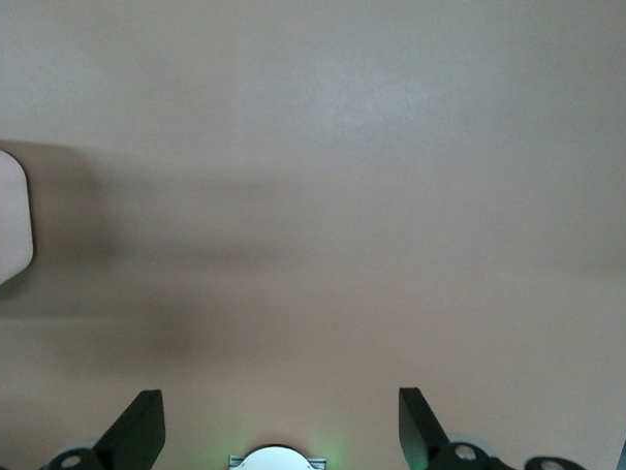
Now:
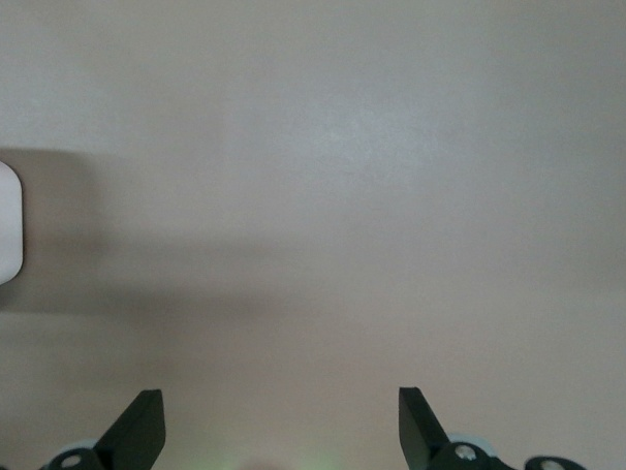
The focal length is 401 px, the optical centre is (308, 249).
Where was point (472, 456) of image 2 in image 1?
on the gripper
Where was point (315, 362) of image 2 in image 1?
[326, 344]
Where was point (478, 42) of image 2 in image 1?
[503, 16]
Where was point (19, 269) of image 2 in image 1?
[30, 258]
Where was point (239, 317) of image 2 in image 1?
[251, 302]
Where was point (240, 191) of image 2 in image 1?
[250, 178]
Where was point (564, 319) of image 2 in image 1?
[572, 302]
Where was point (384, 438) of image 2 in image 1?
[392, 413]
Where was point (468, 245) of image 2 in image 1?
[481, 230]
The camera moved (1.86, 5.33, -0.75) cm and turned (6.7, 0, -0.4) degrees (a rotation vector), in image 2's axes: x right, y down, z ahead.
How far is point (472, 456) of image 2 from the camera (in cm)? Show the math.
Same point in image 1: it moves with the camera, so can't triangulate
Depth ~ 10.1 cm
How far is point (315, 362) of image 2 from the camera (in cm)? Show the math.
Same point in image 1: (326, 344)
Lens distortion: small
Corrected for the turn = (326, 344) rotated by (-6.7, 0, 0.4) degrees = (326, 395)
Parallax in y = 395 - 362 = 33 px
Pixels from centre = 395 - 249 = 146 px
Depth = (focal length * move down - pixels from centre * move ahead) / parallax = (401 * 5.33 - 146 * (-0.75)) / 33 = (2137.33 - (-109.5)) / 33 = 2246.83 / 33 = 68.1 cm
